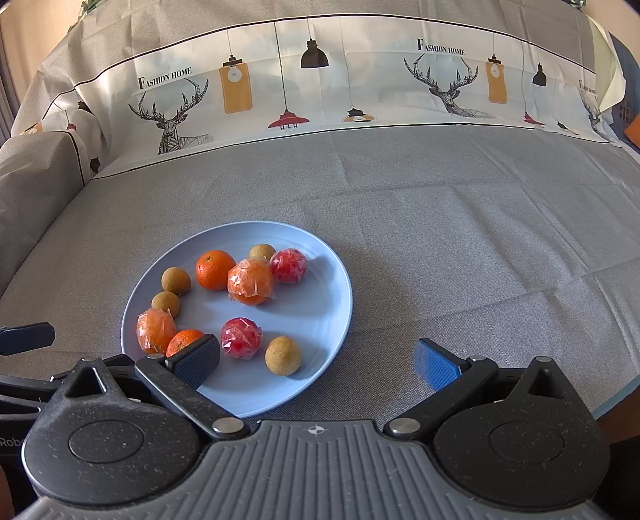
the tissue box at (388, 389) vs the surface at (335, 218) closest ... not visible
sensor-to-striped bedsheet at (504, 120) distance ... no striped bedsheet in view
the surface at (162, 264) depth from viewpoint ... 26.5 centimeters
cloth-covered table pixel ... (440, 239)
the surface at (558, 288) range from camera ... 22.9 centimeters
